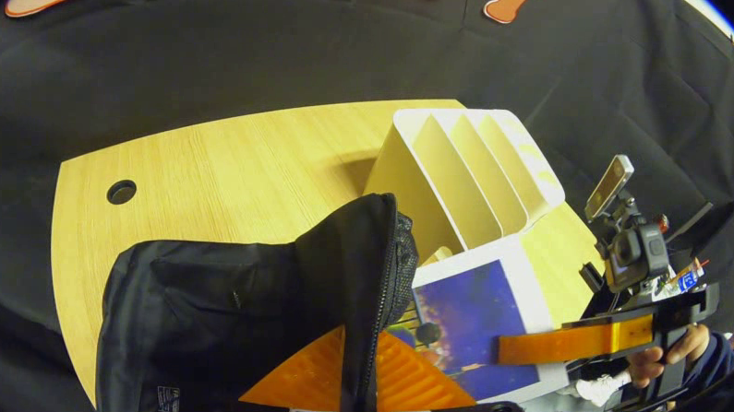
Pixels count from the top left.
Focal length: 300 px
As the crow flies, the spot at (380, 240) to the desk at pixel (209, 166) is 453 mm.
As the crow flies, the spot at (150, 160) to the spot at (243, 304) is 379 mm.
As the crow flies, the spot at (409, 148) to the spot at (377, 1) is 359 mm.
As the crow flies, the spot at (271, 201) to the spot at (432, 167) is 267 mm.
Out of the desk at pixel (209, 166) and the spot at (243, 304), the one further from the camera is the desk at pixel (209, 166).
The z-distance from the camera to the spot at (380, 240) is 136 mm.
